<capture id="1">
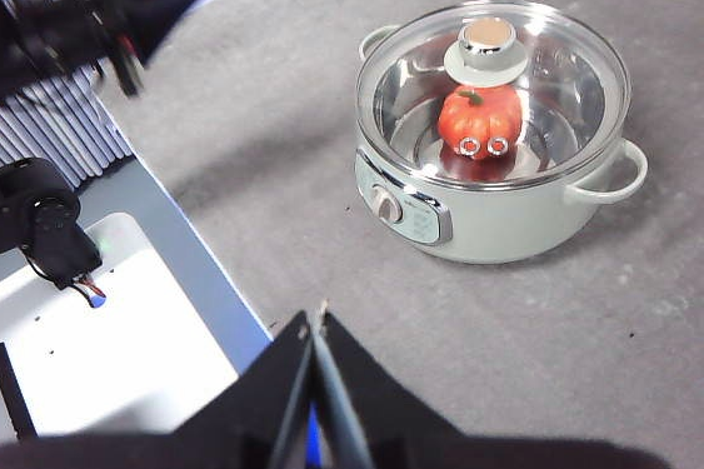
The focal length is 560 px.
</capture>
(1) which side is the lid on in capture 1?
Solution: Right
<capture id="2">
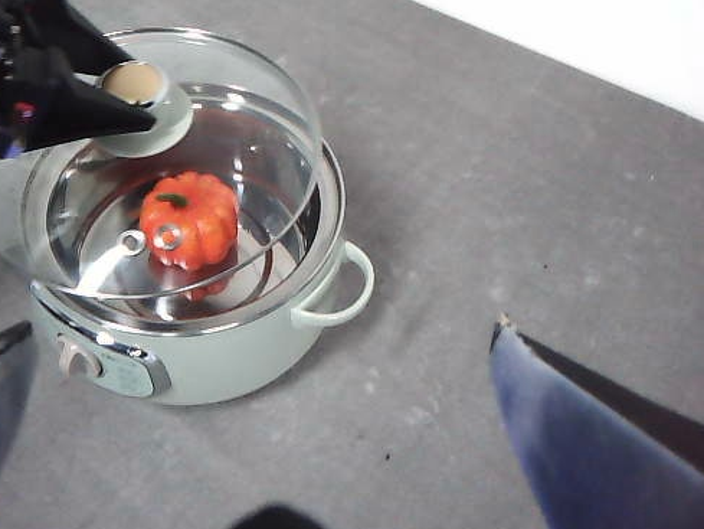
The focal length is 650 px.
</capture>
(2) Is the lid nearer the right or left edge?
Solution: Left
